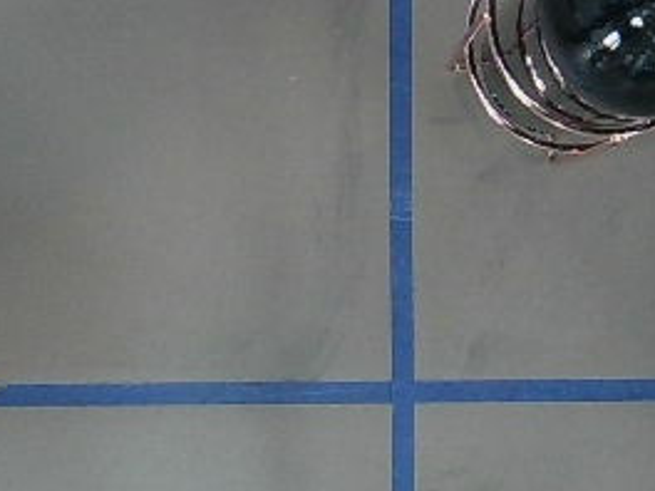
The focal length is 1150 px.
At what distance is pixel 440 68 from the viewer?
19.82 inches

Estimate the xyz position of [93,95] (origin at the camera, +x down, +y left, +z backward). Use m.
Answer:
(-0.065, 0.101, -0.504)

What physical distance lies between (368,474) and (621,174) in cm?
17.3

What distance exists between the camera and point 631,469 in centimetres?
50.1

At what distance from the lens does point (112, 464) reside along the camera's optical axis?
0.50 metres

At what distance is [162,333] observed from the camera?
502mm

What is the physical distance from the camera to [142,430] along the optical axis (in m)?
0.50

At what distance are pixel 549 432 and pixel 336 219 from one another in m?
0.13

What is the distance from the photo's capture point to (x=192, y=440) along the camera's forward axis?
50.1 cm

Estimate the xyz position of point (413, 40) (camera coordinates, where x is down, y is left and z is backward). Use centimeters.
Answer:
(-8.9, -3.7, -50.4)

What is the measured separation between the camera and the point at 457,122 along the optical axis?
1.650ft

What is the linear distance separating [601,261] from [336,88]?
0.14m

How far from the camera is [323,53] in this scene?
0.50m

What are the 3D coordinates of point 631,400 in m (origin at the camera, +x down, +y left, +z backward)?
(0.069, -0.135, -0.501)

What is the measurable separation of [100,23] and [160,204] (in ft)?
0.27

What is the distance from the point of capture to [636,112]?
1.162 ft

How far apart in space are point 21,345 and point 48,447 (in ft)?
0.15

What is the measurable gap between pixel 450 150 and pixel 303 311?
0.10 m
